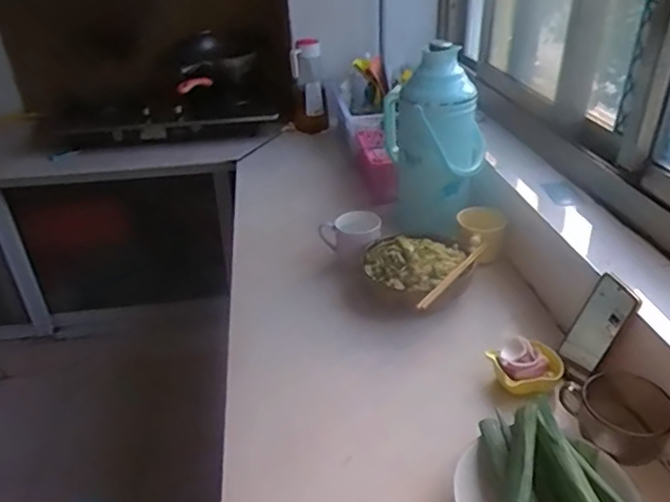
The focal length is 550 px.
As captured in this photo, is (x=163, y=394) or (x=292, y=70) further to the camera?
(x=163, y=394)

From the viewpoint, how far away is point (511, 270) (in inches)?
41.48

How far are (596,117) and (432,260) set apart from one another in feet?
1.440

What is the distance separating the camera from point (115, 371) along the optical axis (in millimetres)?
1966

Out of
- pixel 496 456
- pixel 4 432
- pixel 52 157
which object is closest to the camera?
pixel 496 456

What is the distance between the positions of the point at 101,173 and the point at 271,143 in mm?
503

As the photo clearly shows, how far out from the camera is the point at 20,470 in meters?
1.933

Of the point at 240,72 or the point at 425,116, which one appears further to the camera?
the point at 240,72

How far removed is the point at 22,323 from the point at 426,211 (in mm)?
1427

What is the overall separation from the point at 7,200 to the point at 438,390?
1.420 m

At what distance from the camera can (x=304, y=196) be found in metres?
1.663

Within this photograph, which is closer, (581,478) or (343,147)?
(581,478)

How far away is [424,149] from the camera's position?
1.093 meters

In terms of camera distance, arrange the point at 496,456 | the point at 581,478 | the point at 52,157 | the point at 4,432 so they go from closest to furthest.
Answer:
the point at 581,478 → the point at 496,456 → the point at 52,157 → the point at 4,432

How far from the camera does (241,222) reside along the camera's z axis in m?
1.609

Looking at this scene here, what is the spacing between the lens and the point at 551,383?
2.511 ft

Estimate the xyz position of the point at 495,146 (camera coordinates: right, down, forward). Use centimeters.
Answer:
(43.0, -28.1, 146.2)

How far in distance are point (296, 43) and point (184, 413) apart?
1.356m

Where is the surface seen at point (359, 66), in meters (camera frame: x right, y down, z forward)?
(0.074, -0.550, 1.641)

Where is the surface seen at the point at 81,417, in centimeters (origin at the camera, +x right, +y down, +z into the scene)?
(-90.0, 59.0, 198.3)

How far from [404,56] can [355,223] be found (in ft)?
2.747

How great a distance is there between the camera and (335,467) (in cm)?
71.2

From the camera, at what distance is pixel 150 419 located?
2.024 meters
